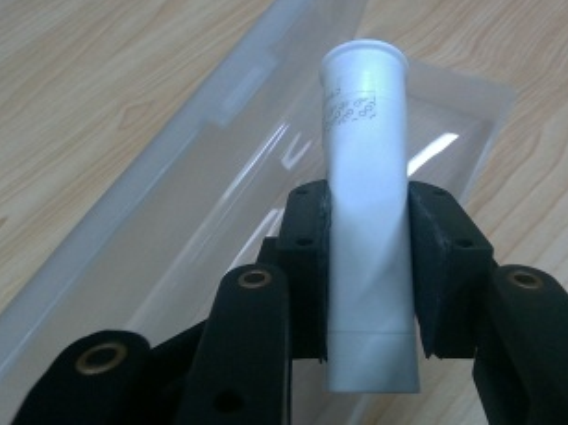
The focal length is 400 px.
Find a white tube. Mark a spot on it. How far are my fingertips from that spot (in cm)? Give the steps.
Where the fingertips would meet: at (365, 226), depth ≈ 11.2 cm
White tube: at (365, 165), depth ≈ 9.7 cm
Ahead = object depth − fingertip depth = 9.7 − 11.2 = -1.5 cm
Right of the fingertips ≈ -0.2 cm
Down from the fingertips ≈ -1.6 cm
Distance = √(ahead² + right² + down²) = √((-1.5)² + (-0.2)² + (-1.6)²) = 2.2 cm
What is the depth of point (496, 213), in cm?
15.0
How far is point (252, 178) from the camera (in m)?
0.164
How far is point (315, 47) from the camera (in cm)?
14.1
